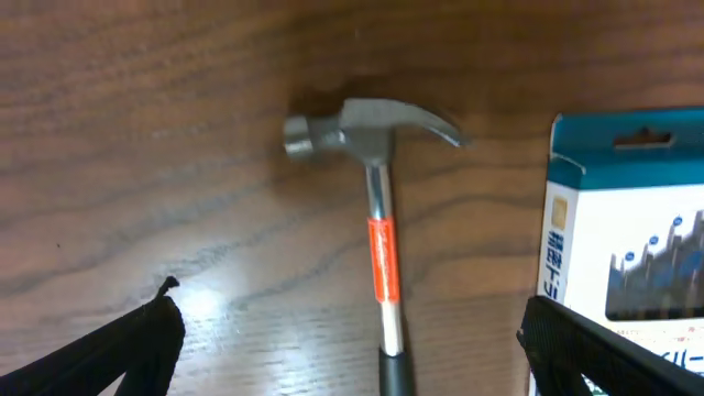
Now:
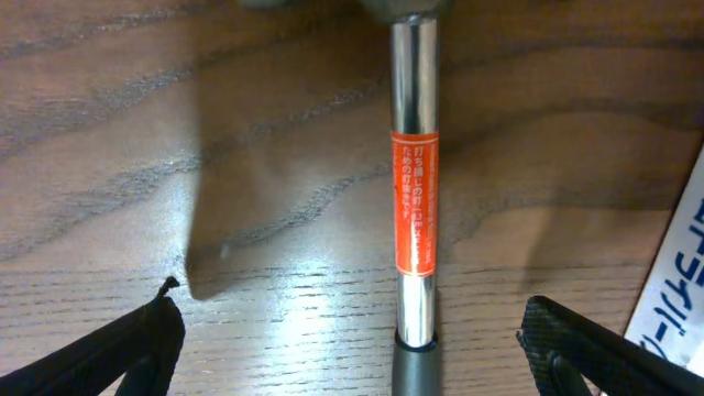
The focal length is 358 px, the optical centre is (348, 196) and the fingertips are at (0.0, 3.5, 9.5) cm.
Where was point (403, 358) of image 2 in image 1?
[385, 363]
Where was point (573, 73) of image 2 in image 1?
[466, 181]
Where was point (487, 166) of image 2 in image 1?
[427, 235]
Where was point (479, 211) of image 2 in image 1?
[425, 264]
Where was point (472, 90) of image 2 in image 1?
[410, 193]
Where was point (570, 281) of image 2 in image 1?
[492, 305]
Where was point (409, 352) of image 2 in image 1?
[389, 359]
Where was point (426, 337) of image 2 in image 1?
[399, 348]
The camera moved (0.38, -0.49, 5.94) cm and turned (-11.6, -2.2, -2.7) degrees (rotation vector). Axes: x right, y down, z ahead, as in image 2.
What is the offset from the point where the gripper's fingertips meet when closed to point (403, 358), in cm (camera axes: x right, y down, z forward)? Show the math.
In image 1: (385, 363)
Lens distortion: small
With the camera's turn undone = (385, 363) rotated by (11.6, 2.2, 2.7) degrees = (390, 284)
Shift in y = 284 - 358 = -74 px
Pixels from centre = 284 - 196 = 88 px
Depth = (focal length × move down - pixels from centre × move ahead) / shift = (358 × (-0.49) - 88 × 5.94) / (-74) = (-175.42 - 522.72) / (-74) = -698.14 / (-74) = 9.4 cm
Right of the camera = (x - centre x) × depth / focal length = (403 - 348) × 9.4 / 358 = 1.4 cm
Down from the camera = (y - centre y) × depth / focal length = (358 - 196) × 9.4 / 358 = 4.3 cm
From the fingertips = (right, down, depth) - fingertips = (1.4, 4.3, 9.4) - (0.0, 3.5, 9.5) = (1.4, 0.8, -0.1) cm
Between the fingers? yes
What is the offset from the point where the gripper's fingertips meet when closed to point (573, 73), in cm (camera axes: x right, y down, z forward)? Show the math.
In image 1: (466, 181)
Lens distortion: small
With the camera's turn undone = (466, 181) rotated by (11.6, 2.2, 2.7) degrees = (487, 112)
Shift in x = 487 - 573 = -86 px
Pixels from centre = 487 - 348 = 139 px
Depth = (focal length × move right - pixels from centre × move ahead) / shift = (358 × 0.38 - 139 × 5.94) / (-86) = (136.04 - 825.66) / (-86) = -689.62 / (-86) = 8.0 cm
Right of the camera = (x - centre x) × depth / focal length = (573 - 348) × 8.0 / 358 = 5.0 cm
Down from the camera = (y - centre y) × depth / focal length = (73 - 196) × 8.0 / 358 = -2.7 cm
From the fingertips = (right, down, depth) - fingertips = (5.0, -2.7, 8.0) - (0.0, 3.5, 9.5) = (5.0, -6.2, -1.5) cm
Between the fingers? no
